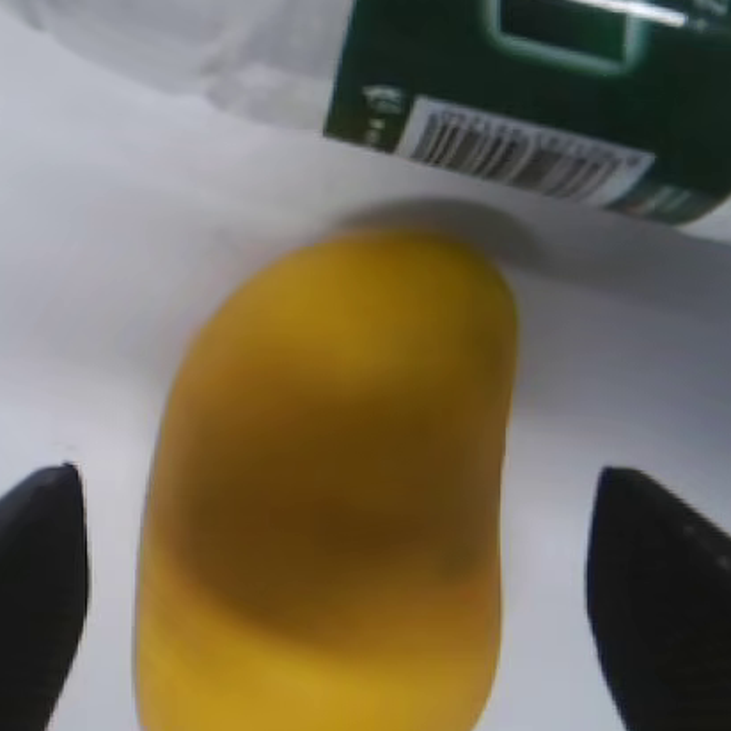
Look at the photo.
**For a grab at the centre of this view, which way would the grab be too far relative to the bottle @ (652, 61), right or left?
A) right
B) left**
B

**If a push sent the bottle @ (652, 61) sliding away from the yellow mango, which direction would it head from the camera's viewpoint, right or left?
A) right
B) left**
A

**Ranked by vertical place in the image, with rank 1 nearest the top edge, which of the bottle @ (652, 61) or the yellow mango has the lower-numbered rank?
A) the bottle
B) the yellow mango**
A

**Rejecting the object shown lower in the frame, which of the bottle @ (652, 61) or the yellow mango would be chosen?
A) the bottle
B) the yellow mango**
A

